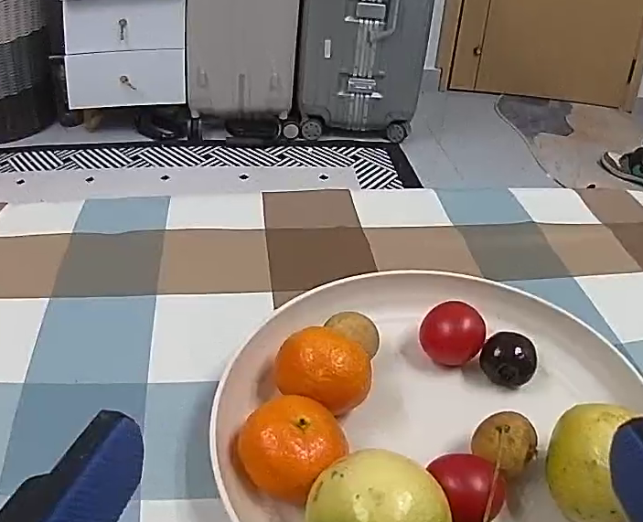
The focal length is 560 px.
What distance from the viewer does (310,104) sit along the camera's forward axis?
175.5 centimetres

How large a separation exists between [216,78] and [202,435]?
5.208ft

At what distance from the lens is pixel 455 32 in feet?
7.249

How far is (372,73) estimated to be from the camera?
169.1 cm

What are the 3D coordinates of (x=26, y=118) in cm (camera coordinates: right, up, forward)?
(-104.9, 49.2, 174.4)

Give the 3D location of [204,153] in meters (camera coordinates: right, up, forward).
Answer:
(-0.376, 0.342, 1.750)

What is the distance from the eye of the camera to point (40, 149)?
1721 millimetres

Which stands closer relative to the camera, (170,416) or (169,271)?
(170,416)

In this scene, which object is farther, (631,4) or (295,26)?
(631,4)

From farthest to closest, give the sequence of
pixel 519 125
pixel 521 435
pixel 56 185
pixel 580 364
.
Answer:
pixel 519 125 > pixel 56 185 > pixel 580 364 > pixel 521 435

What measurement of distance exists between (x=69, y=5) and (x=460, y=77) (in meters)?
1.625

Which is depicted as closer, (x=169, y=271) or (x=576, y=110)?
(x=169, y=271)

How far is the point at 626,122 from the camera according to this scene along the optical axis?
7.728 feet

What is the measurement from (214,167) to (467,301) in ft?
4.663

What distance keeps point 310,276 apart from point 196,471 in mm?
171

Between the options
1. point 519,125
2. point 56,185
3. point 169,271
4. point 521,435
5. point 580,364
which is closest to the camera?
point 521,435

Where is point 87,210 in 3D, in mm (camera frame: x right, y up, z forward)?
(-199, 42, 447)

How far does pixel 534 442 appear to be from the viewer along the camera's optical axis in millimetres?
251

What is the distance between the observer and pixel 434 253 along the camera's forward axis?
1.404 feet

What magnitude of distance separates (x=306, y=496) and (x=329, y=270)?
19.7 centimetres

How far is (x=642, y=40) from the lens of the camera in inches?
88.77

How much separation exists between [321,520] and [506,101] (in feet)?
8.116

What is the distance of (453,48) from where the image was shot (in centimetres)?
225.1
